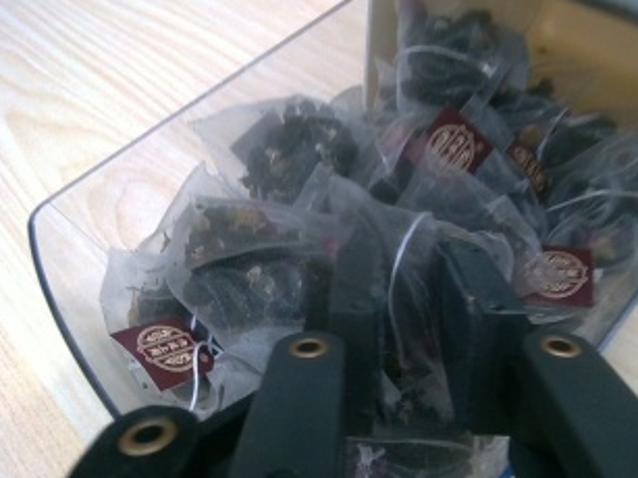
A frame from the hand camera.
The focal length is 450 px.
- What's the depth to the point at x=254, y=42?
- About 28.9 cm
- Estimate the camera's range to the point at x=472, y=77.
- About 14.0 cm
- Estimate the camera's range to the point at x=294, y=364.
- About 6.6 cm
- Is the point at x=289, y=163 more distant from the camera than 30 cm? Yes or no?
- No
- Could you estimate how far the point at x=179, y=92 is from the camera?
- About 25.8 cm
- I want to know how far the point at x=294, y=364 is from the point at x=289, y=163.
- About 8.6 cm
